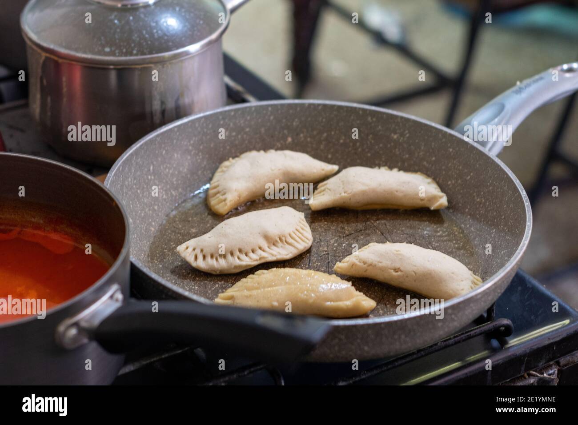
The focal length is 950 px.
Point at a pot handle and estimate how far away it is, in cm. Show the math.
Pixel: (190, 328)
Edges: (63, 321), (327, 332)
Size in the image = sqrt((327 - 63)^2 + (332 - 321)^2) = 264 px
Physical size: about 14.3 cm
Depth = focal length * physical size / size in the image = 950 * 14.3 / 264 = 51.5 cm
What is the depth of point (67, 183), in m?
0.625
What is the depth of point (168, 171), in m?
0.797
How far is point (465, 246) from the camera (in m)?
0.765
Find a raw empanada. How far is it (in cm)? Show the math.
Pixel: (298, 294)
Edges: (219, 294), (375, 302)
Size in the image = sqrt((375 - 219)^2 + (302 - 294)^2) = 156 px
Physical size: about 11.0 cm
Depth = focal length * physical size / size in the image = 950 * 11.0 / 156 = 67.0 cm
